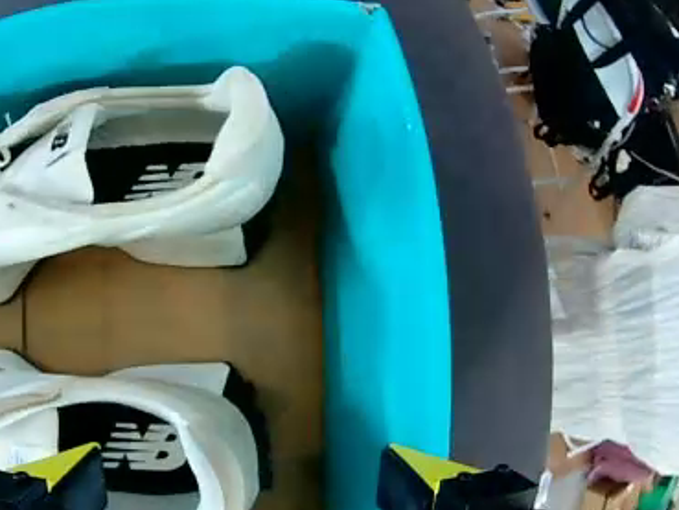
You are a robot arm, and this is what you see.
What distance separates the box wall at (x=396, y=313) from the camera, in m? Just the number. 0.165
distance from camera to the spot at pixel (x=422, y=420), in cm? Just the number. 13.8
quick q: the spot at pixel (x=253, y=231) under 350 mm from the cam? yes
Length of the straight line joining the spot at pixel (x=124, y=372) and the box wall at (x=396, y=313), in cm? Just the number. 17.1
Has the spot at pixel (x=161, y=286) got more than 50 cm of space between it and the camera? no
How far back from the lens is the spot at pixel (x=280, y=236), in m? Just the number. 0.266
